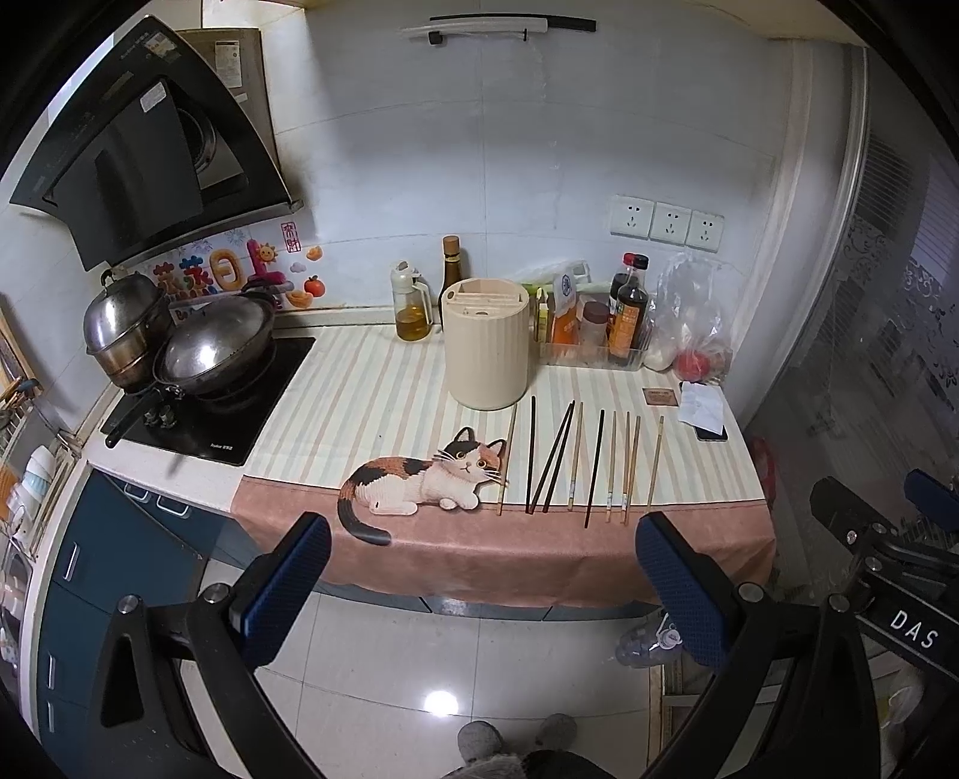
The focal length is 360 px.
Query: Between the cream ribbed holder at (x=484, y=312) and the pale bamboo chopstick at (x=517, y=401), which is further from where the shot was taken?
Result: pale bamboo chopstick
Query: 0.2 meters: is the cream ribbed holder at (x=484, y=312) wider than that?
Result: nope
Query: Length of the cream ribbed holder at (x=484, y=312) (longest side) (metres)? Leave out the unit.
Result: 0.241
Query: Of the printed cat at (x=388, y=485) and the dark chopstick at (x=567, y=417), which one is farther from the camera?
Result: dark chopstick
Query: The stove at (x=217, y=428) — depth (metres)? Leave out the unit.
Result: 0.644
